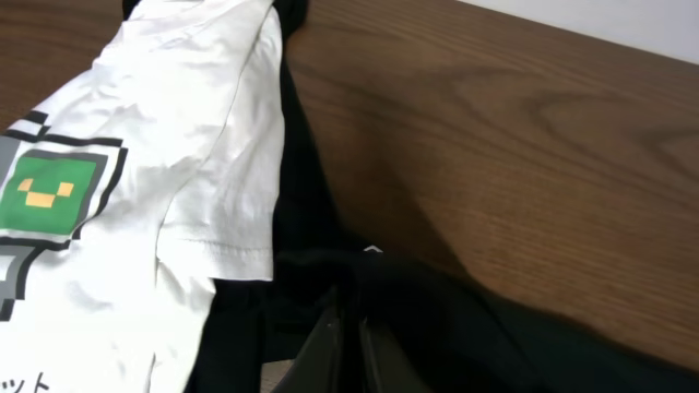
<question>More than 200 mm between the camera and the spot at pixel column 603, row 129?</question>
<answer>yes</answer>
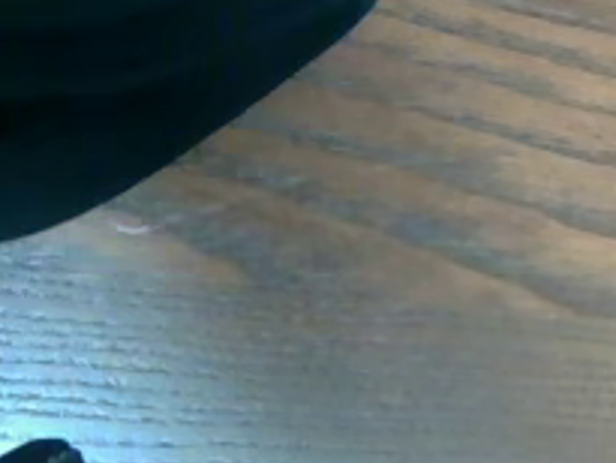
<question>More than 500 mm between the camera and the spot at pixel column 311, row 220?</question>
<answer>no</answer>
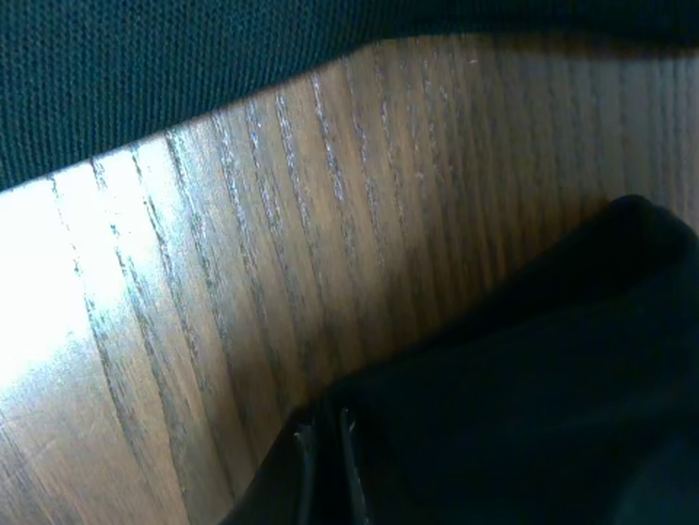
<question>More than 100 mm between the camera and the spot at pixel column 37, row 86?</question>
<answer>no</answer>
